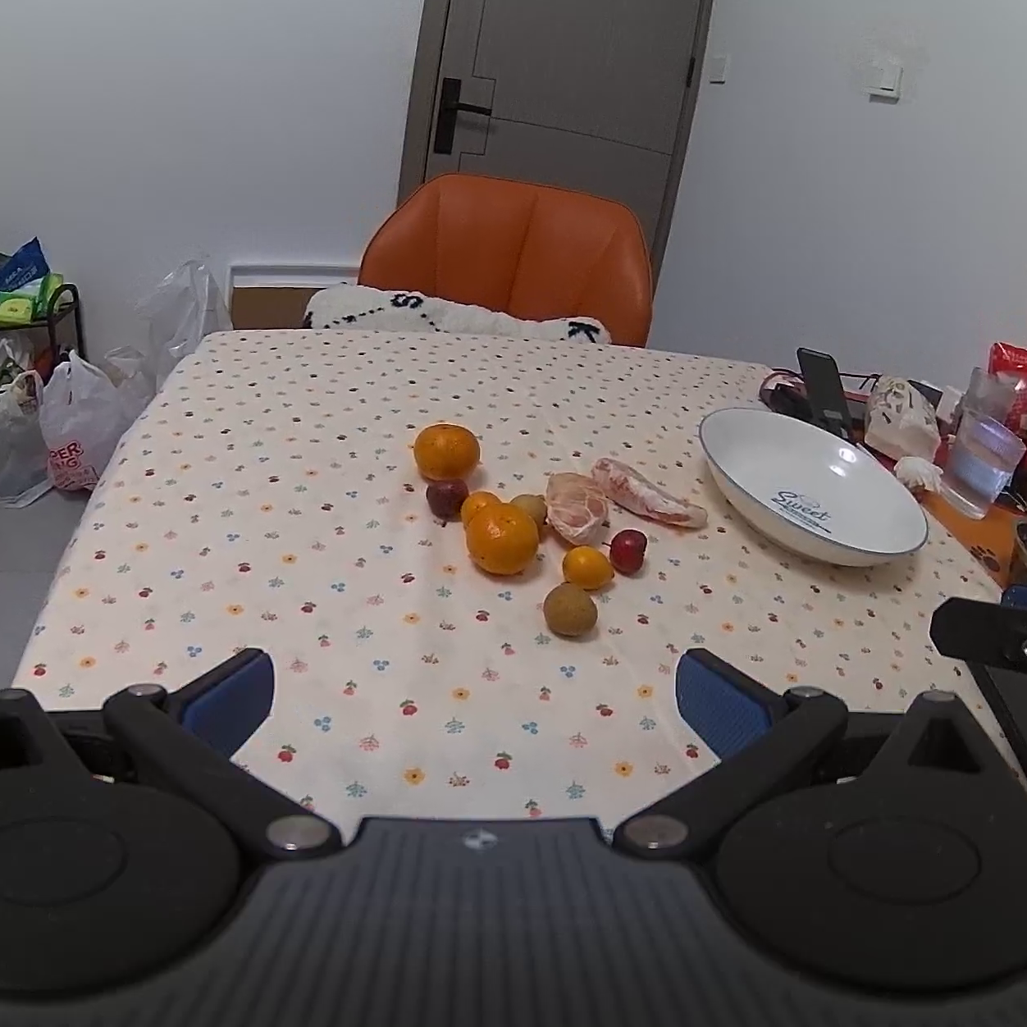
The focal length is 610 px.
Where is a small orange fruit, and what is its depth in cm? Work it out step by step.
Pixel: (445, 451)
Edge pixels: (413, 451), (480, 451)
Size in the image = 480 − 413 = 67 px
True size ≈ 4.3 cm
Depth = focal length × true size ÷ size in the image = 610 × 4.3 ÷ 67 = 39.1 cm
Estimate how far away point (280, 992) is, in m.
0.036
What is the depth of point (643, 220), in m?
1.801
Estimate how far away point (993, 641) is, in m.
0.135
